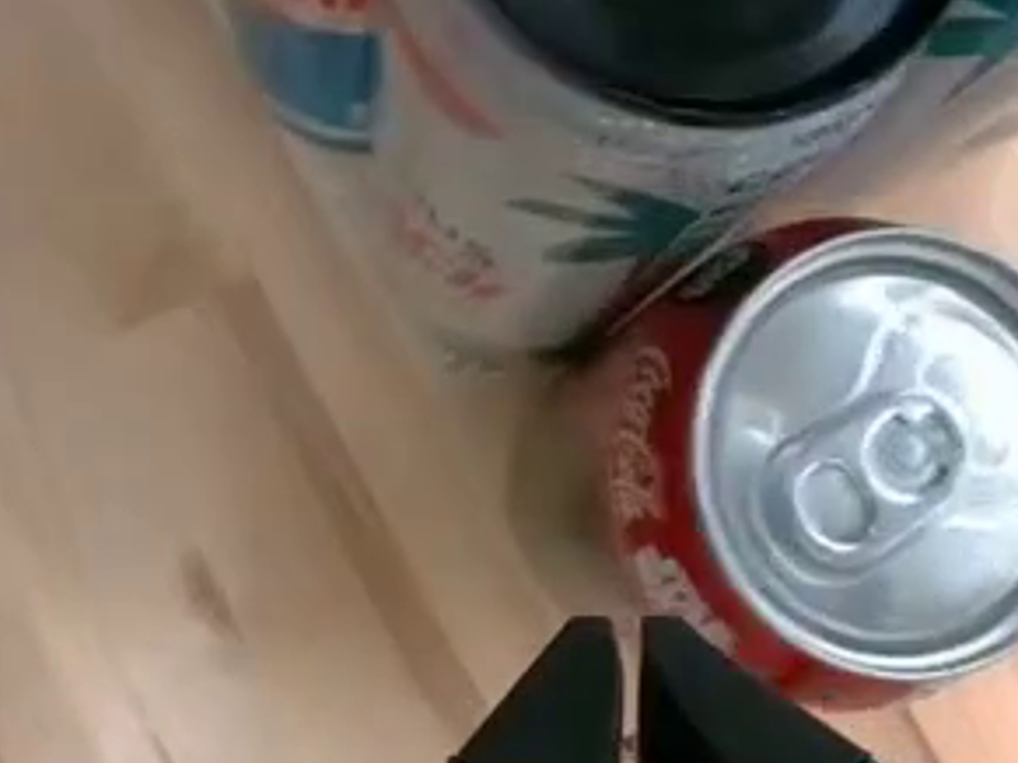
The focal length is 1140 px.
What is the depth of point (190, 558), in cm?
28.6
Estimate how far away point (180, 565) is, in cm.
28.6
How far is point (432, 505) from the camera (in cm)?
29.6
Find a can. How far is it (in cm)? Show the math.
Position in the image: (841, 404)
Edges: (759, 235), (945, 681)
Apparent span = sqrt((945 - 759)^2 + (681 - 235)^2) = 483 px
Real span: about 5.7 cm
Distance from the camera = focal length * real span / apparent span = 1140 * 5.7 / 483 = 13.5 cm
